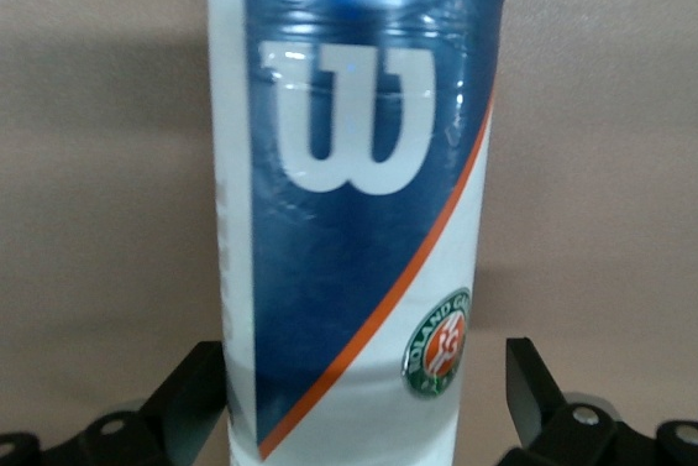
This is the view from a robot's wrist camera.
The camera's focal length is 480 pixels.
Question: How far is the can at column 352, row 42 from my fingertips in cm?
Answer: about 11.2 centimeters

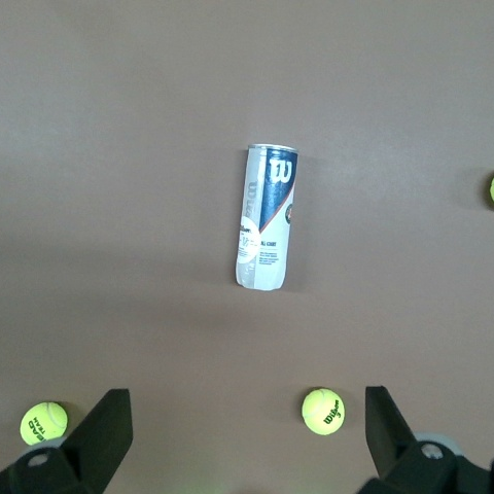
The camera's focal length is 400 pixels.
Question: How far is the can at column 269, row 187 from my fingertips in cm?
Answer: about 42.3 centimeters

